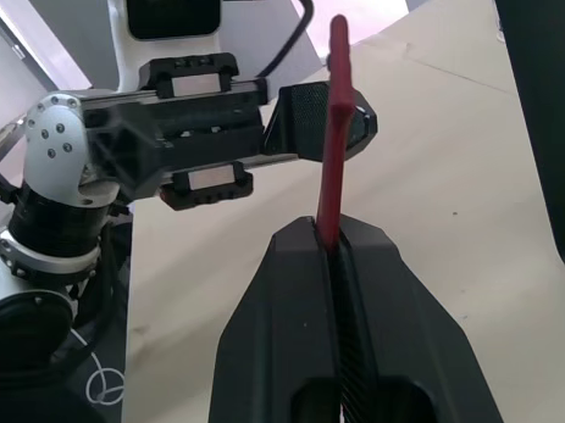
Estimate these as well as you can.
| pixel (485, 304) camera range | 27.3 centimeters |
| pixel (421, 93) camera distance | 49.2 centimeters |
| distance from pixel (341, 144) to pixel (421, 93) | 45.2 centimeters |
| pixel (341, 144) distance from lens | 7.4 centimeters |
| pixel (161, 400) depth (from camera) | 33.7 centimeters |
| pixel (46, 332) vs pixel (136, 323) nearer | pixel (46, 332) |
